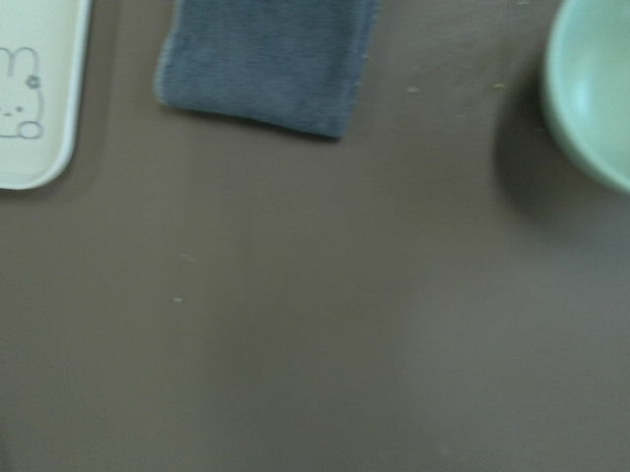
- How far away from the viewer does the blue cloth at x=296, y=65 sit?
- 27.1 cm.
